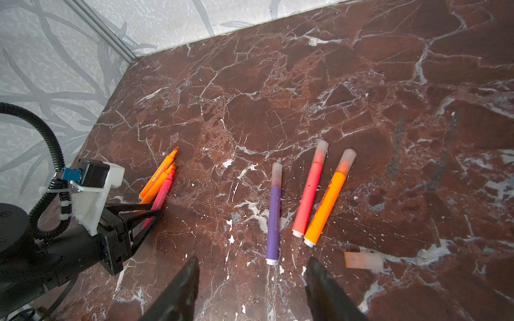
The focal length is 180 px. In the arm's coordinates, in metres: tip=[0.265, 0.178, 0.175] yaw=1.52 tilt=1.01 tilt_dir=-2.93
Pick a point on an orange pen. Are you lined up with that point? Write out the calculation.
Orange pen: pixel (327, 205)
Spot straight below the gripper: (298, 263)
Error right in the image: about 0.047 m
Error up in the image: about 0.061 m
Image right, in the arm's axes = (cos(yaw), sin(yaw)) = (cos(1.52), sin(1.52)) = (0.051, 0.999)
Image up, in the arm's axes = (-sin(yaw), cos(yaw)) = (-0.999, 0.051)
Move = error right * image right + error up * image up = 0.047 * (0.051, 0.999) + 0.061 * (-0.999, 0.051) = (-0.059, 0.050) m
New position = tip + move = (0.265, 0.178) + (-0.059, 0.050) = (0.206, 0.228) m
Length of the move = sqrt((-0.059)^2 + 0.050^2) = 0.077 m
Lined up (within 0.02 m)? 0.077 >= 0.02, so no
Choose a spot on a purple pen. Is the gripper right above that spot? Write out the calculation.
Purple pen: pixel (273, 217)
Spot straight below the gripper: (298, 263)
Error right in the image: about -0.024 m
Error up in the image: about 0.054 m
Image right, in the arm's axes = (cos(yaw), sin(yaw)) = (cos(1.52), sin(1.52)) = (0.051, 0.999)
Image up, in the arm's axes = (-sin(yaw), cos(yaw)) = (-0.999, 0.051)
Move = error right * image right + error up * image up = -0.024 * (0.051, 0.999) + 0.054 * (-0.999, 0.051) = (-0.055, -0.021) m
New position = tip + move = (0.265, 0.178) + (-0.055, -0.021) = (0.210, 0.157) m
Length of the move = sqrt((-0.055)^2 + (-0.021)^2) = 0.059 m
Lined up (within 0.02 m)? 0.059 >= 0.02, so no
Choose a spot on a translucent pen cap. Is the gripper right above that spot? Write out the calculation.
Translucent pen cap: pixel (277, 169)
Spot straight below the gripper: (298, 263)
Error right in the image: about -0.014 m
Error up in the image: about 0.120 m
Image right, in the arm's axes = (cos(yaw), sin(yaw)) = (cos(1.52), sin(1.52)) = (0.051, 0.999)
Image up, in the arm's axes = (-sin(yaw), cos(yaw)) = (-0.999, 0.051)
Move = error right * image right + error up * image up = -0.014 * (0.051, 0.999) + 0.120 * (-0.999, 0.051) = (-0.121, -0.008) m
New position = tip + move = (0.265, 0.178) + (-0.121, -0.008) = (0.144, 0.170) m
Length of the move = sqrt((-0.121)^2 + (-0.008)^2) = 0.121 m
Lined up (within 0.02 m)? 0.121 >= 0.02, so no
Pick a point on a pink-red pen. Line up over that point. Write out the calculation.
Pink-red pen: pixel (307, 197)
Spot straight below the gripper: (298, 263)
Error right in the image: about 0.024 m
Error up in the image: about 0.074 m
Image right, in the arm's axes = (cos(yaw), sin(yaw)) = (cos(1.52), sin(1.52)) = (0.051, 0.999)
Image up, in the arm's axes = (-sin(yaw), cos(yaw)) = (-0.999, 0.051)
Move = error right * image right + error up * image up = 0.024 * (0.051, 0.999) + 0.074 * (-0.999, 0.051) = (-0.073, 0.028) m
New position = tip + move = (0.265, 0.178) + (-0.073, 0.028) = (0.192, 0.206) m
Length of the move = sqrt((-0.073)^2 + 0.028^2) = 0.078 m
Lined up to begin with (within 0.02 m)? 0.078 >= 0.02, so no
